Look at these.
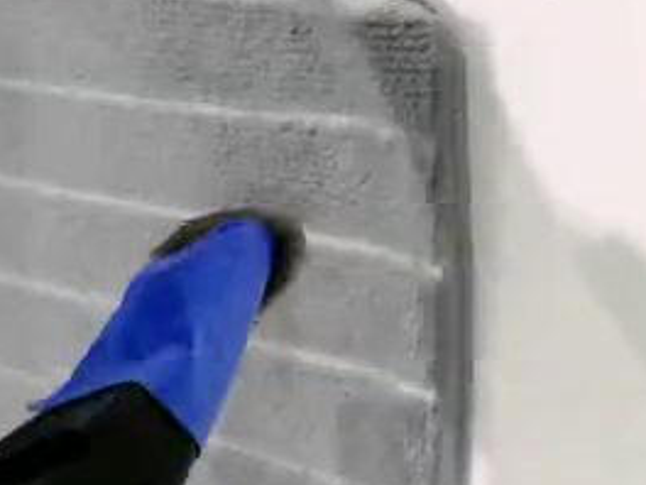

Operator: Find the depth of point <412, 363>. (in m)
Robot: 0.224m.
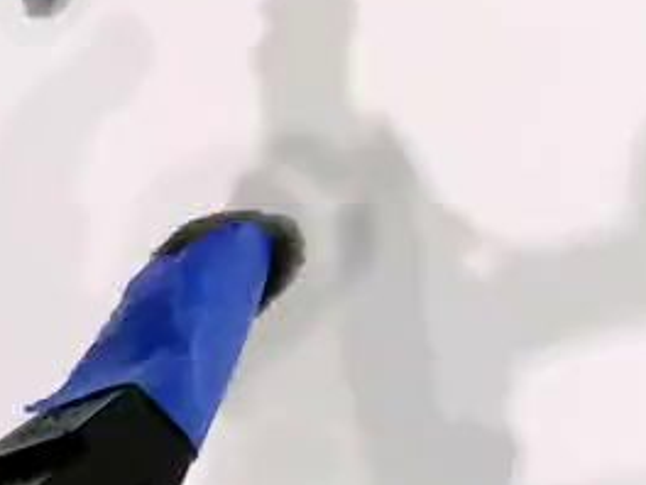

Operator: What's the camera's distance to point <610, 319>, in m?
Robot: 0.191m.
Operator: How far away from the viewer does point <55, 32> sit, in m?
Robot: 0.214m.
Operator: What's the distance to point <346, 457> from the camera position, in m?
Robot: 0.218m.
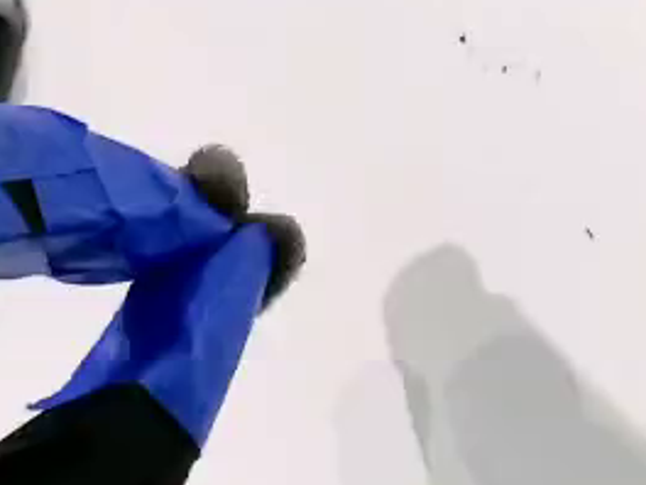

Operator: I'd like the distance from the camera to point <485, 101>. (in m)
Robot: 0.146m.
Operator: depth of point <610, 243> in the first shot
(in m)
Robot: 0.199m.
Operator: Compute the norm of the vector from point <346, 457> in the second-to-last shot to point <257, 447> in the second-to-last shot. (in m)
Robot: 0.018m.
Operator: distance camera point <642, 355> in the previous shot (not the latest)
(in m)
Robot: 0.191m.
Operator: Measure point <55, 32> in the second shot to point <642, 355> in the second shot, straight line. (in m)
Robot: 0.124m.
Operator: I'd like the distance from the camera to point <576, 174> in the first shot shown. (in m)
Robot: 0.201m.
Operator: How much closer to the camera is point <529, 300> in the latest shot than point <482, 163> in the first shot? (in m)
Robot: 0.074m.
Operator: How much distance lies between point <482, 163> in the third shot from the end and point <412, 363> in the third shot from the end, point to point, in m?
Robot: 0.044m.
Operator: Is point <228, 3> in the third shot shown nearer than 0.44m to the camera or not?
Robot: Yes.
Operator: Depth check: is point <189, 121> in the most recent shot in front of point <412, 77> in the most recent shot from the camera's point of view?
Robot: No.
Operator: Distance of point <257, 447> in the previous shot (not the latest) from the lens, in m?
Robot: 0.224m.
